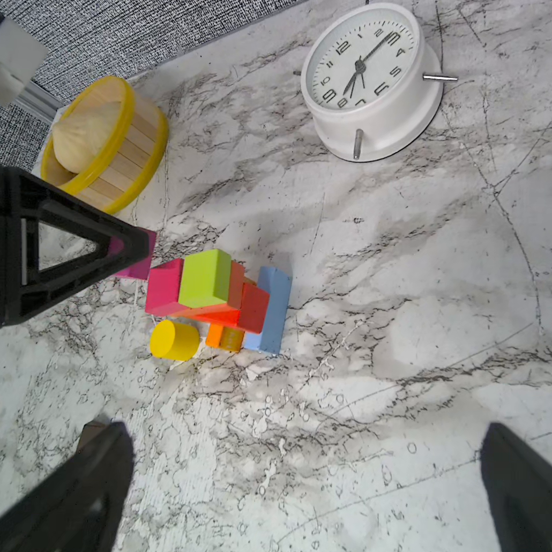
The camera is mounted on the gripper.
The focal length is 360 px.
Q1. If the left and right halves of the photo were swapped, would the yellow cylinder at (x=174, y=342) end up in the right half?
A1. yes

Q2. To crop this photo so the white alarm clock is cut out but the yellow cylinder at (x=174, y=342) stays in, which side should be trimmed: right or left?
A2. right

Q3. If I poke the right side of the white alarm clock, as seen in the image, does it move closer to the pink cube at (x=163, y=304)?
A3. yes

Q4. Which half of the picture (left or right) would you mask so that the pink cube at (x=163, y=304) disappears?
A4. left

Q5. Scrolling through this picture from its lower end, which of the white alarm clock or the green cube at (x=206, y=267) do you come across first?
A5. the green cube

